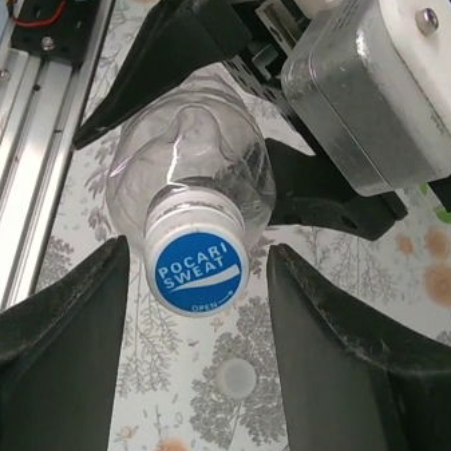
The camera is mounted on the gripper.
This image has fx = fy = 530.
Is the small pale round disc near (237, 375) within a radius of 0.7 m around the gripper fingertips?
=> Yes.
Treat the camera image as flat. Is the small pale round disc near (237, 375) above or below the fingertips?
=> Below.
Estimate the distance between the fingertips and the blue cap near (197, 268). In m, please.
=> 0.006 m.
